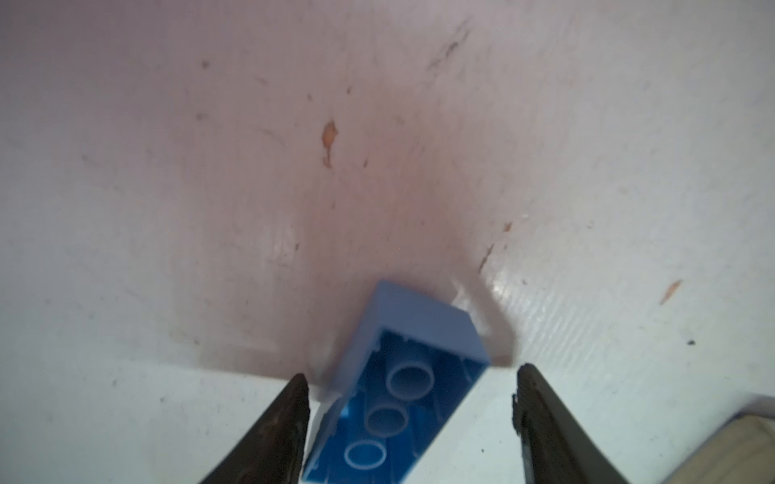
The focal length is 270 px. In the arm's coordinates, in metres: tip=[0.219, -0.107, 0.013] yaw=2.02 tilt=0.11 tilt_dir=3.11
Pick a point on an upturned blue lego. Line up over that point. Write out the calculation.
Upturned blue lego: at (419, 331)
Spot straight below the gripper: (388, 394)
Error right in the picture ≈ 0.008 m
Error up in the picture ≈ 0.034 m
Picture right, in the arm's axes = (cos(yaw), sin(yaw)) = (cos(2.02), sin(2.02)) = (-0.434, 0.901)
Picture up, in the arm's axes = (-sin(yaw), cos(yaw)) = (-0.901, -0.434)
Move = error right × picture right + error up × picture up = 0.008 × (-0.434, 0.901) + 0.034 × (-0.901, -0.434) = (-0.034, -0.008) m
New position = tip + move = (0.219, -0.107) + (-0.034, -0.008) = (0.185, -0.115) m
Distance to move = √((-0.034)² + (-0.008)²) = 0.035 m
Lined up already (within 0.02 m)? 0.035 ≥ 0.02, so no
